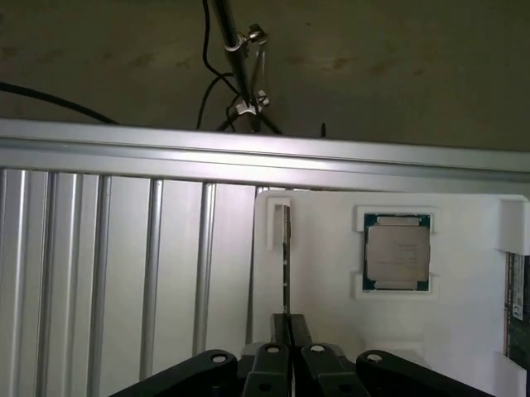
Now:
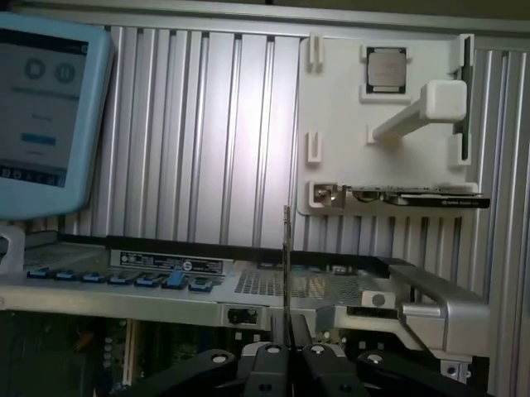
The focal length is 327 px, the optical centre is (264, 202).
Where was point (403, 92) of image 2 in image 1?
[425, 289]
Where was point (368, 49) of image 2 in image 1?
[368, 217]
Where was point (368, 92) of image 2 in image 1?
[365, 288]
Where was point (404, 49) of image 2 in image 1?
[426, 217]
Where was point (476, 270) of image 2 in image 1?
out of view
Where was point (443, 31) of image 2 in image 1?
[488, 173]
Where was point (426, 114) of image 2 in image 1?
out of view
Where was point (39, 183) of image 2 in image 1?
out of view
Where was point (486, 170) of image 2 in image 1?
out of view
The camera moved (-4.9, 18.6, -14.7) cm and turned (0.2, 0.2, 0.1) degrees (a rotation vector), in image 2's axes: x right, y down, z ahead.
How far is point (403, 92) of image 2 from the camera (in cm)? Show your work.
Match in image 1: (425, 289)
Lens distortion: small
With the camera's turn undone = (425, 289) rotated by (-0.2, -0.2, -0.1) degrees = (424, 290)
Disparity in y = 290 - 92 = 198 px
Pixels from centre = 290 - 202 = 88 px
Depth = (focal length * move down - pixels from centre * move ahead) / disparity = (327 * 18.6 - 88 * (-14.7)) / 198 = (6082.2 - (-1293.6)) / 198 = 7375.8 / 198 = 37.3 cm
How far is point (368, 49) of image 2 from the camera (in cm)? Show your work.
Match in image 1: (368, 217)
Lens distortion: small
With the camera's turn undone = (368, 217) rotated by (-0.2, -0.2, -0.1) degrees = (367, 218)
Disparity in y = 218 - 49 = 169 px
Pixels from centre = 218 - 202 = 16 px
Depth = (focal length * move down - pixels from centre * move ahead) / disparity = (327 * 18.6 - 16 * (-14.7)) / 169 = (6082.2 - (-235.2)) / 169 = 6317.4 / 169 = 37.4 cm
